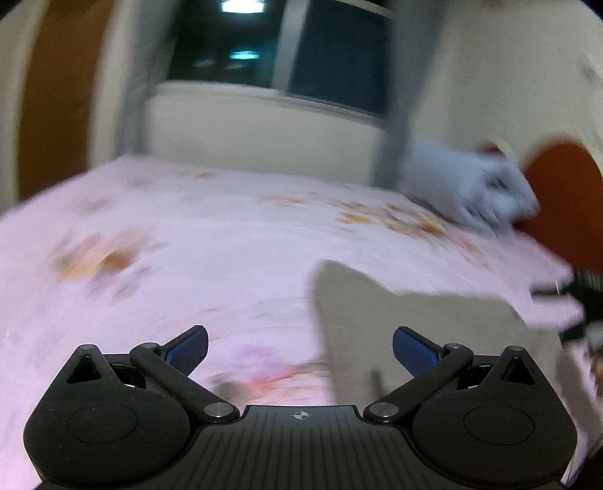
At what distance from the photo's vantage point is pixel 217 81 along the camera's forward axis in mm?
1475

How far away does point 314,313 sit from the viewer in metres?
0.34

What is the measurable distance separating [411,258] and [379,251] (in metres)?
0.07

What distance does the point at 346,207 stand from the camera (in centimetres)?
88.2

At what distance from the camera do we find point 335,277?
0.44m

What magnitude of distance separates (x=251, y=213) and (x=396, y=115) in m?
1.51

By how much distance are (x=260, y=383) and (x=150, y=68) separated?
1743 millimetres

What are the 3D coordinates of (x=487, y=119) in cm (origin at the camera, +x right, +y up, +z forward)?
(118.7, 91.0, 134.8)

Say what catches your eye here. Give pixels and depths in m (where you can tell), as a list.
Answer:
- rolled blue-grey duvet [471,189]: 0.928 m
- pink flowered bed sheet [226,241]: 0.499 m
- red-brown headboard [565,196]
- grey-beige pants [400,324]

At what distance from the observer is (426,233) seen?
79.7 centimetres

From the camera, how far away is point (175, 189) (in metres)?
0.77

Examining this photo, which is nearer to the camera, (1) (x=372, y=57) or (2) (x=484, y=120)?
(2) (x=484, y=120)

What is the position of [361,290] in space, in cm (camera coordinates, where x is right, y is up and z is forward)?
(8.9, -4.2, 41.4)

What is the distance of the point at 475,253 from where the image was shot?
73.0 cm

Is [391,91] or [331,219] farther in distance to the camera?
[391,91]

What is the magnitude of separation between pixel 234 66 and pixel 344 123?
2.699 ft

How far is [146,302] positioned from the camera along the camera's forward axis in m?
0.31

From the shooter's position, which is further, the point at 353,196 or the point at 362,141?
the point at 362,141
